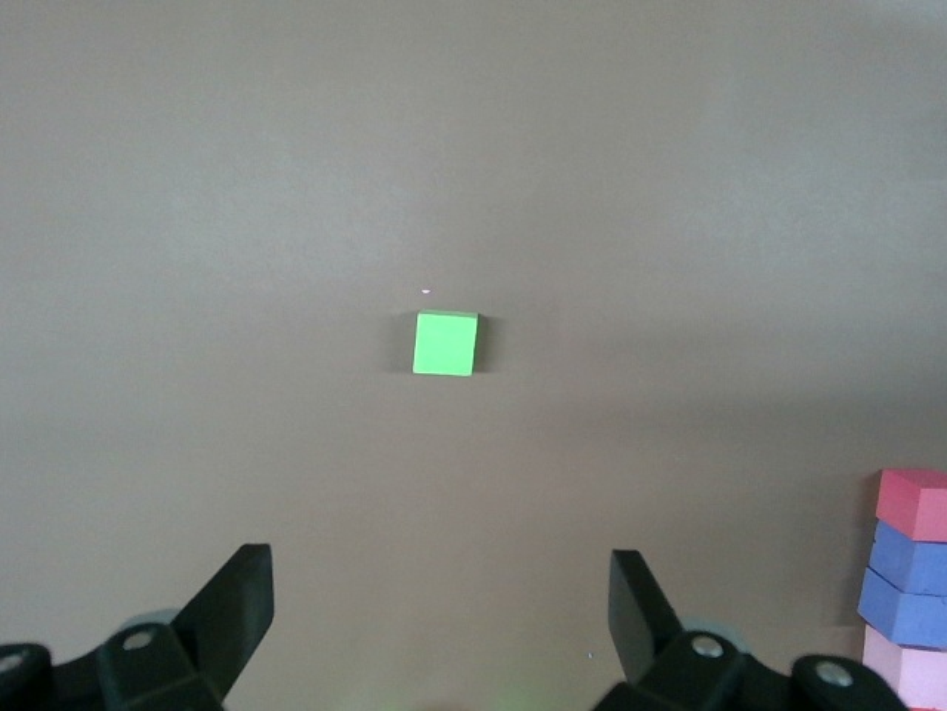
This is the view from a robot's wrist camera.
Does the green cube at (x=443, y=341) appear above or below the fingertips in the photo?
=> The green cube at (x=443, y=341) appears above the fingertips in the photo.
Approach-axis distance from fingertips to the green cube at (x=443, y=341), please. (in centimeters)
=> 42.0 cm more.
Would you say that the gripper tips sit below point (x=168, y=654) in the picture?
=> No.
